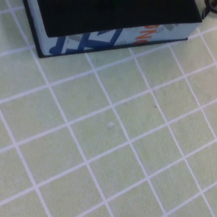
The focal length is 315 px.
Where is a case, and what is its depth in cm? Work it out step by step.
Location: (115, 21)
Endpoints: (31, 28), (195, 28)
Size in pixels = 195 − 31 = 164 px
Actual size ≈ 16.8 cm
Distance = focal length × actual size ÷ size in pixels = 315 × 16.8 ÷ 164 = 32.3 cm
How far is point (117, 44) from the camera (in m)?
0.327
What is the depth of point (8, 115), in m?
0.277
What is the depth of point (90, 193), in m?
0.285
